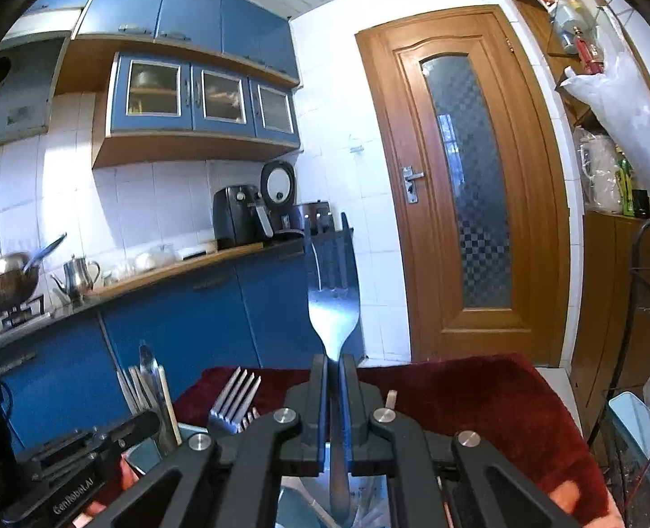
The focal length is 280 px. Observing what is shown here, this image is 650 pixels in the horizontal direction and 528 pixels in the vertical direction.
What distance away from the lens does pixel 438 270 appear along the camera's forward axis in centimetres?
126.0

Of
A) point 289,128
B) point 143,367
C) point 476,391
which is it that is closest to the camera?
point 143,367

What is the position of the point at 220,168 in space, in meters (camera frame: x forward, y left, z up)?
(1.396, 0.577, 0.541)

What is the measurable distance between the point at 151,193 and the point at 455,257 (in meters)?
1.450

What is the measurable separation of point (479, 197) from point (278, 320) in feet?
3.374

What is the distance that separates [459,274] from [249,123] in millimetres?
1247

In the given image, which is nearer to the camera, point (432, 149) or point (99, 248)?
point (99, 248)

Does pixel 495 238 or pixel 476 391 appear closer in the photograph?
pixel 476 391

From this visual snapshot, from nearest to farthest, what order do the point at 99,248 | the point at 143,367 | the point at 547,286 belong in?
1. the point at 143,367
2. the point at 99,248
3. the point at 547,286

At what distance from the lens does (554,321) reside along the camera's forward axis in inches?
37.93

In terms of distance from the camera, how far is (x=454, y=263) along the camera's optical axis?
1.215 m

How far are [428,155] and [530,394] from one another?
3.838ft

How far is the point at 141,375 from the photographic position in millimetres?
176

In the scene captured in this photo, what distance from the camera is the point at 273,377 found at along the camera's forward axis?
434 mm

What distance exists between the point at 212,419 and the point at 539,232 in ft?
4.416

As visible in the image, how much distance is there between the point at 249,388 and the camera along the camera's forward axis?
0.607 ft

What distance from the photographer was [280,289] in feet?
3.418

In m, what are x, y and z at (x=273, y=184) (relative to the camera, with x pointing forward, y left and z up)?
(1.460, 0.283, 0.440)

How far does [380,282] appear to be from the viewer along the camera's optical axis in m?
1.471

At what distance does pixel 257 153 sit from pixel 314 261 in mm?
1498

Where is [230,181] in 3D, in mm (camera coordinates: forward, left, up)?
(1451, 534, 478)

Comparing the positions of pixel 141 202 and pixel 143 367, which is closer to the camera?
pixel 143 367

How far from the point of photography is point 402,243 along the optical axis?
52.49 inches
